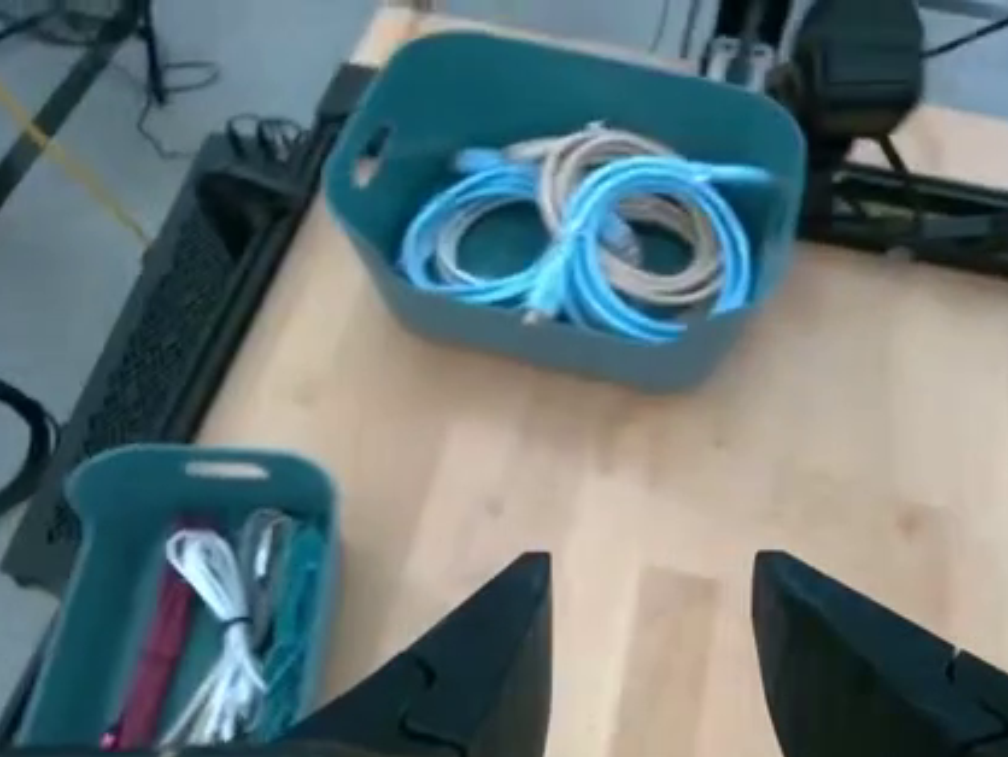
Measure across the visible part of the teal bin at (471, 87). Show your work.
Real size ≈ 21.4 cm
Edge pixels: (523, 358), (595, 56)
Size in the image = √((595 − 523)² + (358 − 56)²) = 310 px
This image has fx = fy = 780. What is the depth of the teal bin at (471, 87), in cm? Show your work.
Distance from the camera = focal length × real size / size in the image = 780 × 21.4 / 310 = 53.8 cm
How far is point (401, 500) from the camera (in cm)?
49.4
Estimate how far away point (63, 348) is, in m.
1.480
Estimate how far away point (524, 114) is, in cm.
56.3
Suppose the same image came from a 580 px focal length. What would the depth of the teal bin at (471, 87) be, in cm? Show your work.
Distance from the camera = focal length × real size / size in the image = 580 × 21.4 / 310 = 40.0 cm
